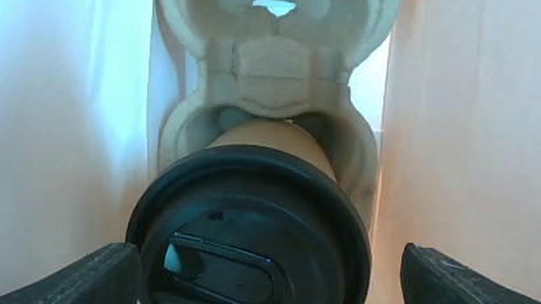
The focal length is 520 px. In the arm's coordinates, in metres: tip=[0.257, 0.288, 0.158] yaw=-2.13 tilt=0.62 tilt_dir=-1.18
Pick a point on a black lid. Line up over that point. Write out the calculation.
Black lid: pixel (263, 283)
Where the gripper would land: (238, 205)
Error right in the picture ~ 0.008 m
Error up in the picture ~ -0.029 m
Picture right, in the arm's axes = (cos(yaw), sin(yaw)) = (cos(-2.13), sin(-2.13)) = (-0.531, -0.848)
Picture up, in the arm's axes = (-sin(yaw), cos(yaw)) = (0.848, -0.531)
Move = error right * picture right + error up * picture up = 0.008 * (-0.531, -0.848) + (-0.029) * (0.848, -0.531) = (-0.029, 0.009) m
New position = tip + move = (0.257, 0.288) + (-0.029, 0.009) = (0.228, 0.297) m
Distance to move = sqrt((-0.029)**2 + 0.009**2) = 0.030 m
Already lined up (within 0.02 m)? 0.030 >= 0.02, so no
